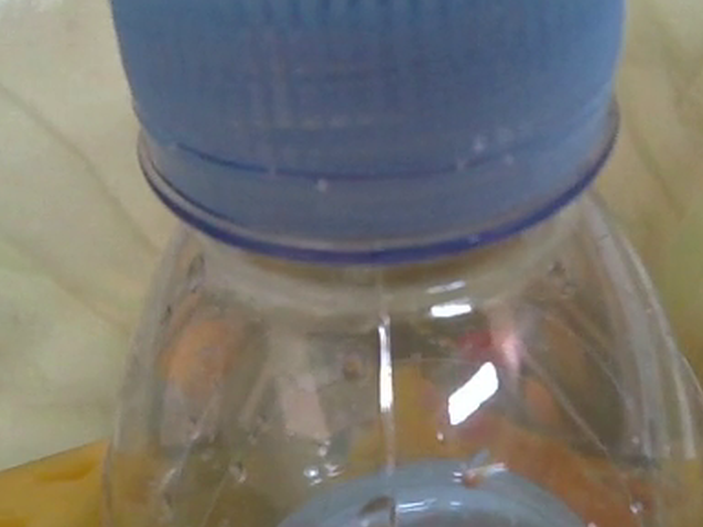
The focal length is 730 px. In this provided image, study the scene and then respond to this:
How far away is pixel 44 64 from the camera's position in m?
0.176

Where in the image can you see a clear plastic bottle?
(372, 370)

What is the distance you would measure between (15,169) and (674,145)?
0.540 ft

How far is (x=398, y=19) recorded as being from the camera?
6.1 centimetres

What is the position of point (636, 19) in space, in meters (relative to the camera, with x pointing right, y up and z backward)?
(0.056, 0.048, -0.135)

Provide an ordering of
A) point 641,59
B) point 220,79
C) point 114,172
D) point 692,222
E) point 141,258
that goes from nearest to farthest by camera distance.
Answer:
point 220,79 < point 641,59 < point 692,222 < point 114,172 < point 141,258

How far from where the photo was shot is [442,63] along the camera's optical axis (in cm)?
6.3

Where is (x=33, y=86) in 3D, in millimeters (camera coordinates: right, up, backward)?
(-77, 43, -179)

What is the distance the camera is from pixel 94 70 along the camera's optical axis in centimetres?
18.0

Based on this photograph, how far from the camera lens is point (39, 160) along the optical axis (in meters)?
0.195

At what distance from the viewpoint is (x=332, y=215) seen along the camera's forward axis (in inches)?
2.84

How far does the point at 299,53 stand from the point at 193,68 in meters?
0.011

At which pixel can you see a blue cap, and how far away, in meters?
[361, 41], 0.062 meters

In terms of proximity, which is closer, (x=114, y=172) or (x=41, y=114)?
(x=41, y=114)

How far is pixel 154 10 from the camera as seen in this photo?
66 mm

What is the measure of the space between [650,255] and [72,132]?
15.8 cm

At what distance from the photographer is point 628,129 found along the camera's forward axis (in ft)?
0.537

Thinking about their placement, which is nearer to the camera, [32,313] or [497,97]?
[497,97]

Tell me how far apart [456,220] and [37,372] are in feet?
0.647
